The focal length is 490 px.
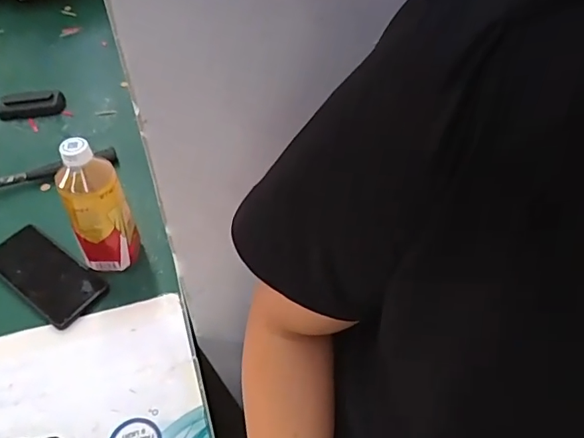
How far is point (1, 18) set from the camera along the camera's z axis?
1017 millimetres

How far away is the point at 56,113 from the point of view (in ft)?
2.71

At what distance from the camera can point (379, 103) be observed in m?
0.26

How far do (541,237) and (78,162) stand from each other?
0.44 m

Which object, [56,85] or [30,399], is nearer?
[30,399]

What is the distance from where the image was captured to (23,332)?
0.56 m

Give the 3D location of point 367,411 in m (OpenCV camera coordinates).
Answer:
(0.050, 0.129, 0.328)

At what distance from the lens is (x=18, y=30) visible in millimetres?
992

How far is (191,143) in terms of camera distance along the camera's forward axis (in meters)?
0.36

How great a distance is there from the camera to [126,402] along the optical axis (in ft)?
1.72

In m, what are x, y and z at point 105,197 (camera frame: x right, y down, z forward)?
(-0.210, -0.024, 0.541)

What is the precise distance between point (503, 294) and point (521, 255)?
2.2 centimetres

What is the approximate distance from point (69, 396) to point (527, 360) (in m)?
0.47

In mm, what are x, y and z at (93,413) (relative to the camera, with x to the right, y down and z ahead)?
(-215, 210, 513)

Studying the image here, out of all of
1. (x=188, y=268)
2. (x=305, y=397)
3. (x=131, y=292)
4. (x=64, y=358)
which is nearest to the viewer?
(x=305, y=397)

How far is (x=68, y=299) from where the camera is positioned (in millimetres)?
590

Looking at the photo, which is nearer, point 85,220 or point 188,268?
point 188,268

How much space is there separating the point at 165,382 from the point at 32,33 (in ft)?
2.70

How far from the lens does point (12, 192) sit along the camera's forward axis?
2.303 feet

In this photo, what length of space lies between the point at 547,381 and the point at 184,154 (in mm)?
273

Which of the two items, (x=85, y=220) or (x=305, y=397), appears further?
(x=85, y=220)

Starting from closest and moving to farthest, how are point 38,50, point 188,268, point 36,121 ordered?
point 188,268 → point 36,121 → point 38,50

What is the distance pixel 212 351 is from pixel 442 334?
0.41 metres
